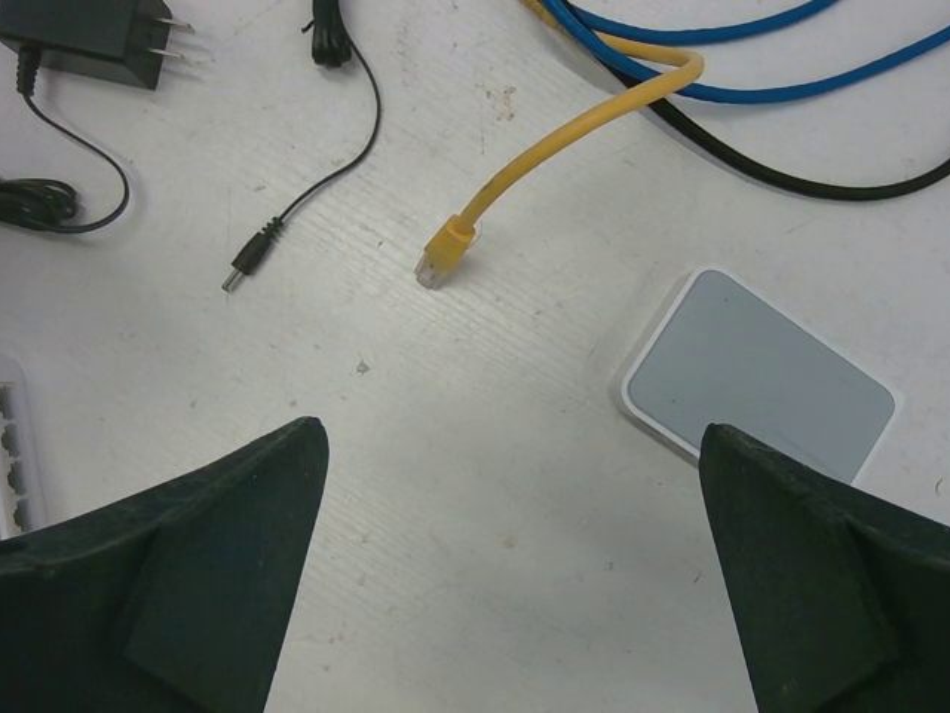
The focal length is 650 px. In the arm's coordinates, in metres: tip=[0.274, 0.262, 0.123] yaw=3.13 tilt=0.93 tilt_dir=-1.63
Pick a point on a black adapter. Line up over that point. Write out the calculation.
Black adapter: at (98, 37)
Going straight down, the gripper lands at: (496, 414)
Offset right in the picture ~ -0.151 m
Offset up in the picture ~ 0.142 m
Picture right, in the arm's axes = (cos(yaw), sin(yaw)) = (cos(3.13), sin(3.13)) = (-1.000, 0.012)
Picture up, in the arm's axes = (-sin(yaw), cos(yaw)) = (-0.012, -1.000)
Move = offset right * picture right + offset up * picture up = -0.151 * (-1.000, 0.012) + 0.142 * (-0.012, -1.000) = (0.149, -0.144) m
Target = tip + move = (0.274, 0.262) + (0.149, -0.144) = (0.423, 0.118) m
Distance to move = sqrt(0.149**2 + (-0.144)**2) = 0.207 m
Already lined up (within 0.02 m)? 0.207 >= 0.02, so no
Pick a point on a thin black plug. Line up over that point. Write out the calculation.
Thin black plug: at (253, 256)
Going straight down, the gripper lands at: (496, 414)
Offset right in the picture ~ -0.098 m
Offset up in the picture ~ 0.064 m
Picture right, in the arm's axes = (cos(yaw), sin(yaw)) = (cos(3.13), sin(3.13)) = (-1.000, 0.012)
Picture up, in the arm's axes = (-sin(yaw), cos(yaw)) = (-0.012, -1.000)
Move = offset right * picture right + offset up * picture up = -0.098 * (-1.000, 0.012) + 0.064 * (-0.012, -1.000) = (0.097, -0.065) m
Target = tip + move = (0.274, 0.262) + (0.097, -0.065) = (0.371, 0.197) m
Distance to move = sqrt(0.097**2 + (-0.065)**2) = 0.117 m
Already lined up (within 0.02 m)? 0.117 >= 0.02, so no
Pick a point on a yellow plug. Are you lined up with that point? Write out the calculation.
Yellow plug: at (453, 238)
Going straight down, the gripper lands at: (496, 414)
Offset right in the picture ~ -0.017 m
Offset up in the picture ~ 0.065 m
Picture right, in the arm's axes = (cos(yaw), sin(yaw)) = (cos(3.13), sin(3.13)) = (-1.000, 0.012)
Picture up, in the arm's axes = (-sin(yaw), cos(yaw)) = (-0.012, -1.000)
Move = offset right * picture right + offset up * picture up = -0.017 * (-1.000, 0.012) + 0.065 * (-0.012, -1.000) = (0.016, -0.065) m
Target = tip + move = (0.274, 0.262) + (0.016, -0.065) = (0.290, 0.197) m
Distance to move = sqrt(0.016**2 + (-0.065)**2) = 0.067 m
Lined up (within 0.02 m)? 0.067 >= 0.02, so no
